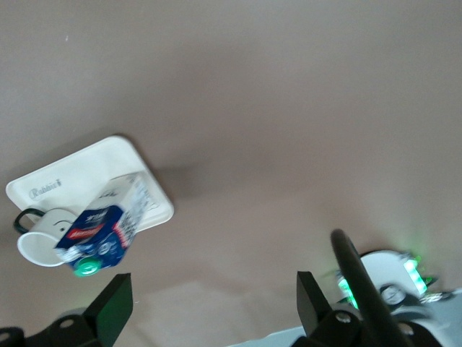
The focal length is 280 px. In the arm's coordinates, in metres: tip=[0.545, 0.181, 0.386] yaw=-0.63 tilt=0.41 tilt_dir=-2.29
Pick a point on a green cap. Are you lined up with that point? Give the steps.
Green cap: at (87, 267)
Going straight down, the gripper lands at: (231, 100)
Gap right in the image ~ -0.210 m
Gap up in the image ~ -0.186 m
Image right, in the arm's axes = (cos(yaw), sin(yaw)) = (cos(-0.63), sin(-0.63)) = (0.808, -0.589)
Image up, in the arm's axes = (-sin(yaw), cos(yaw)) = (0.589, 0.808)
Move = gap right * image right + gap up * image up = -0.210 * (0.808, -0.589) + (-0.186) * (0.589, 0.808) = (-0.279, -0.027) m
New position = tip + move = (0.545, 0.181) + (-0.279, -0.027) = (0.266, 0.154) m
Length of the move = sqrt((-0.279)**2 + (-0.027)**2) = 0.280 m
Lined up (within 0.02 m)? 0.280 >= 0.02, so no
